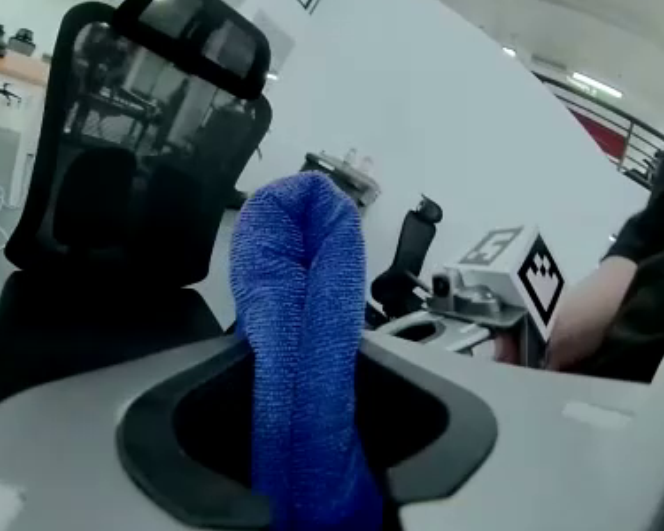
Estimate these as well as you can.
- the chair @ (x=149, y=184) camera distance: 0.47m
- the blue cloth @ (x=298, y=360) camera distance: 0.10m
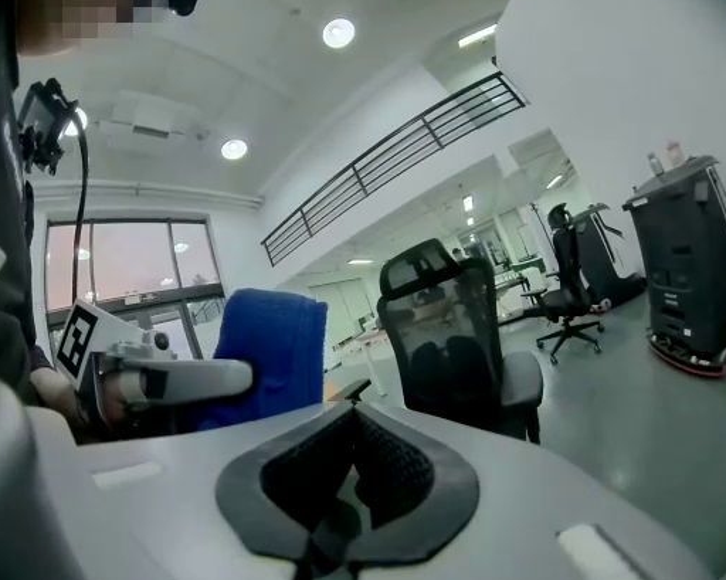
- pixel (x=457, y=153) camera distance: 2.79m
- the cloth @ (x=272, y=355) camera distance: 0.14m
